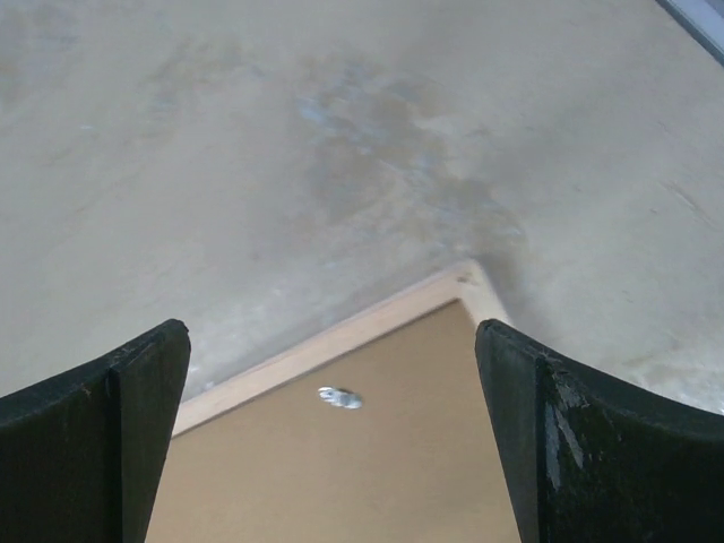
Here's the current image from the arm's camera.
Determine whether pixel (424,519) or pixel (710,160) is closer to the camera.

Looks like pixel (710,160).

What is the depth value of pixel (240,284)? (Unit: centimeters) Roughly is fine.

It's 29 centimetres away.

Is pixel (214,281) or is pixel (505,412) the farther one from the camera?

Pixel (214,281) is the more distant one.

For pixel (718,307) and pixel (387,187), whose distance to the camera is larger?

My answer is pixel (387,187).

